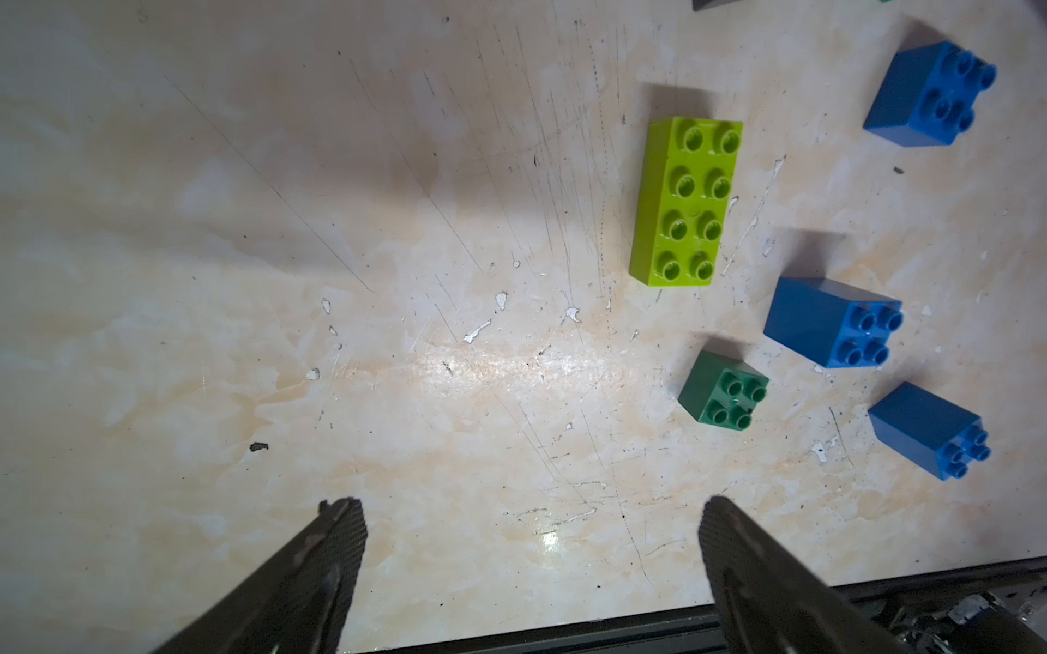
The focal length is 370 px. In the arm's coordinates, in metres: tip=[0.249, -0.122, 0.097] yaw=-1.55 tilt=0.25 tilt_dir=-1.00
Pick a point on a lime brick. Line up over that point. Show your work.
Lime brick: at (692, 148)
Going straight down, the gripper lands at: (488, 361)
Error right in the image ≈ 0.080 m
Error up in the image ≈ 0.089 m
Image right, in the arm's axes = (cos(yaw), sin(yaw)) = (cos(-1.55), sin(-1.55)) = (0.021, -1.000)
Image up, in the arm's axes = (-sin(yaw), cos(yaw)) = (1.000, 0.021)
Move = error right × image right + error up × image up = 0.080 × (0.021, -1.000) + 0.089 × (1.000, 0.021) = (0.091, -0.078) m
New position = tip + move = (0.249, -0.122) + (0.091, -0.078) = (0.340, -0.200) m
Distance to move = √(0.091² + (-0.078)²) = 0.120 m
Lined up to begin with (within 0.02 m)? 0.120 ≥ 0.02, so no
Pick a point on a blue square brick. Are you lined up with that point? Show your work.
Blue square brick: at (928, 430)
Going straight down, the gripper lands at: (488, 361)
Error right in the image ≈ 0.262 m
Error up in the image ≈ -0.057 m
Image right, in the arm's axes = (cos(yaw), sin(yaw)) = (cos(-1.55), sin(-1.55)) = (0.021, -1.000)
Image up, in the arm's axes = (-sin(yaw), cos(yaw)) = (1.000, 0.021)
Move = error right × image right + error up × image up = 0.262 × (0.021, -1.000) + (-0.057) × (1.000, 0.021) = (-0.051, -0.263) m
New position = tip + move = (0.249, -0.122) + (-0.051, -0.263) = (0.198, -0.385) m
Distance to move = √((-0.051)² + (-0.263)²) = 0.268 m
Lined up (within 0.02 m)? 0.268 ≥ 0.02, so no
